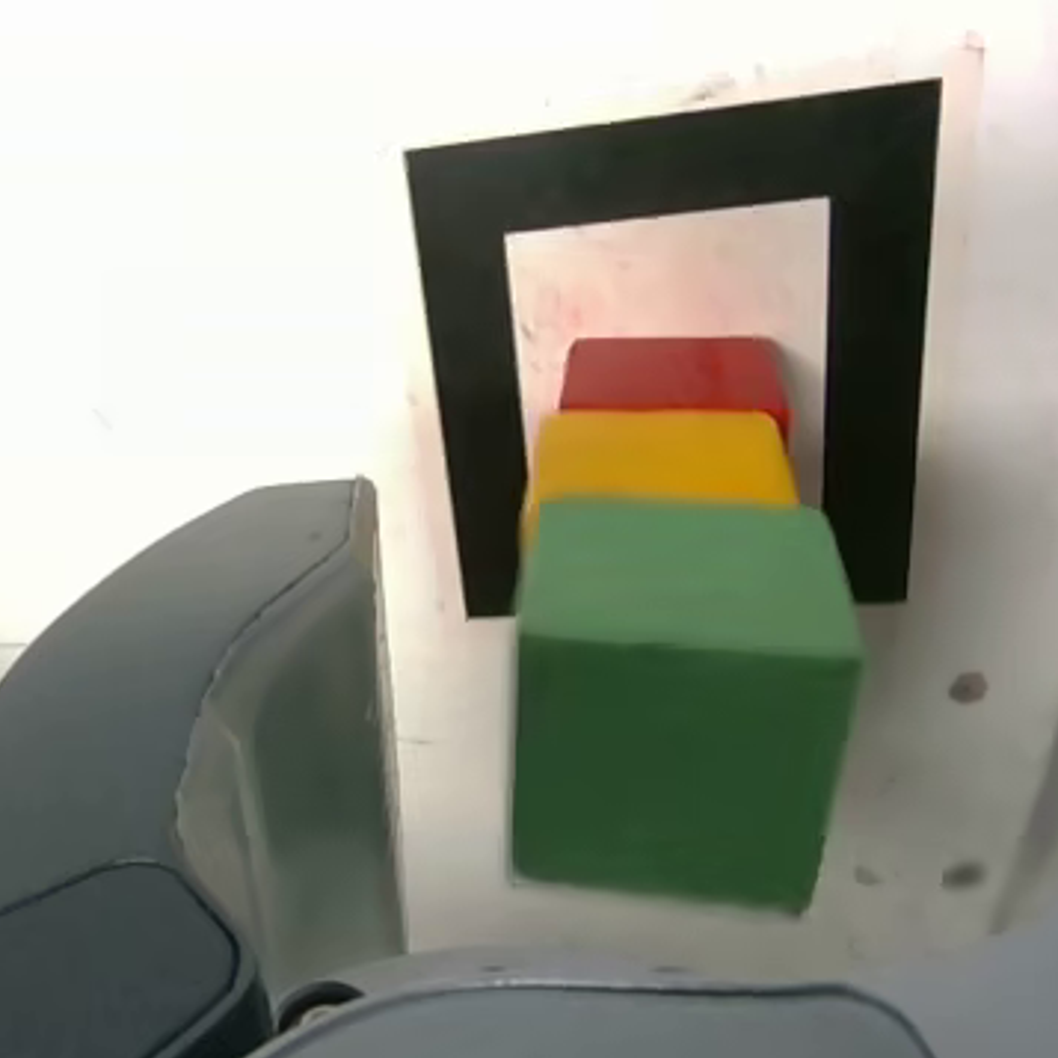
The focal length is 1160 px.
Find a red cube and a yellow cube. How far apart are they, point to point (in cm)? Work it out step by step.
Red cube: at (614, 374), depth ≈ 21.8 cm
Yellow cube: at (718, 457), depth ≈ 17.9 cm
Gap in the image plane ≈ 2.2 cm
Depth gap = 21.8 − 17.9 = 3.9 cm
Straight-line distance = √(gap in the image plane² + depth gap²) = √(2.2² + 3.9²) = 4.5 cm
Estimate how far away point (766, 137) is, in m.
0.213
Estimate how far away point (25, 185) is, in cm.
24.7
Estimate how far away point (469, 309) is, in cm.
24.0
